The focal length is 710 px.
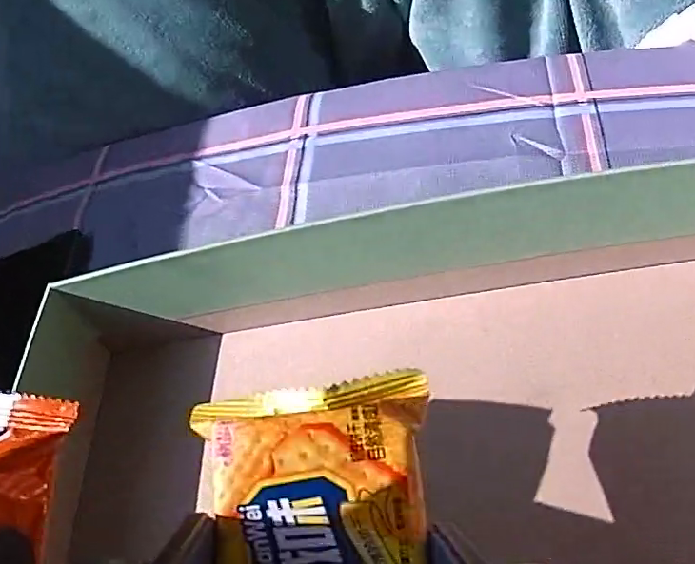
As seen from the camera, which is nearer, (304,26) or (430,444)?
(430,444)

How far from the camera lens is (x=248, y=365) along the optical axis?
1.029ft

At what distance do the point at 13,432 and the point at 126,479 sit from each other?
12.2 cm

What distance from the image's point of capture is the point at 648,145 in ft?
1.066

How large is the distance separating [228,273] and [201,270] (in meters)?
0.012

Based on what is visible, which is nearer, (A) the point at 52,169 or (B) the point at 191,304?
(B) the point at 191,304

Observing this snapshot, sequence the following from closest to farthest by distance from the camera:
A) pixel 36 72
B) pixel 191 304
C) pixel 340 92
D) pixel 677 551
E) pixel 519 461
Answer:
pixel 677 551 → pixel 519 461 → pixel 191 304 → pixel 340 92 → pixel 36 72

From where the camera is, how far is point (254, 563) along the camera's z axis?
12.2cm

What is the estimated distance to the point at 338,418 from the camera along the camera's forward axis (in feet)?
0.442

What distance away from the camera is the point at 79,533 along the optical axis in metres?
0.286

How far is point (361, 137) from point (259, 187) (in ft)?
0.207

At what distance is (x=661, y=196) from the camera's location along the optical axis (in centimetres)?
25.3

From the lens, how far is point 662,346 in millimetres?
258

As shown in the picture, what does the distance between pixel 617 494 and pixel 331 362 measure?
13.1 cm

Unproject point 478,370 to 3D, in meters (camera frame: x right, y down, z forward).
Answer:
(0.052, 0.035, 0.278)

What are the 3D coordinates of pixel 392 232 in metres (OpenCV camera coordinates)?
(0.018, -0.020, 0.278)

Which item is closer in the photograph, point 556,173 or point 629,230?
point 629,230

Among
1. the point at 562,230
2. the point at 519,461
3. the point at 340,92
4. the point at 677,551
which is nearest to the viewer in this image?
the point at 677,551

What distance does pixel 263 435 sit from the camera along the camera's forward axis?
13.5 cm

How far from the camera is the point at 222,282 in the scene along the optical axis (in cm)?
30.4

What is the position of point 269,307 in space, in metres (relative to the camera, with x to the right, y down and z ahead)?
(-0.034, 0.011, 0.314)

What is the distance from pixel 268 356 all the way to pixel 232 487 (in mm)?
183

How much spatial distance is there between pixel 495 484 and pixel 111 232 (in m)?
0.278
